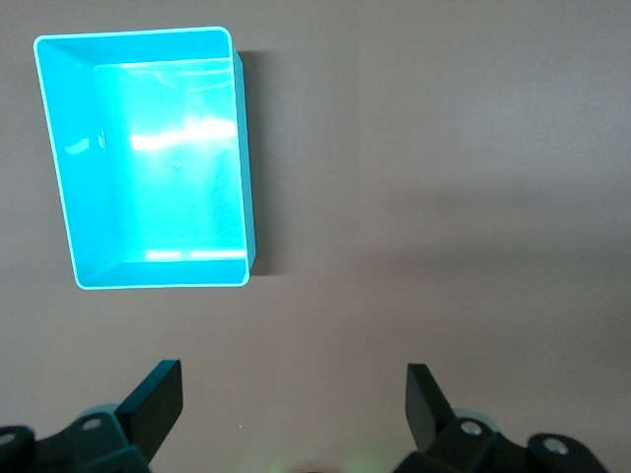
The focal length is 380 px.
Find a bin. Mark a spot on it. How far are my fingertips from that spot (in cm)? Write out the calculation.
Where the fingertips would meet: at (294, 385), depth ≈ 16.4 cm
Bin: at (61, 177), depth ≈ 49.3 cm
Ahead = object depth − fingertip depth = 49.3 − 16.4 = 32.9 cm
Right of the fingertips ≈ -32.4 cm
Down from the fingertips ≈ -14.4 cm
Total distance = √(ahead² + right² + down²) = √(32.9² + (-32.4)² + (-14.4)²) = 48.4 cm
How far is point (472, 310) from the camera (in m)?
0.62
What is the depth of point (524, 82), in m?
0.54
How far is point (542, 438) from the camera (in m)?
0.10
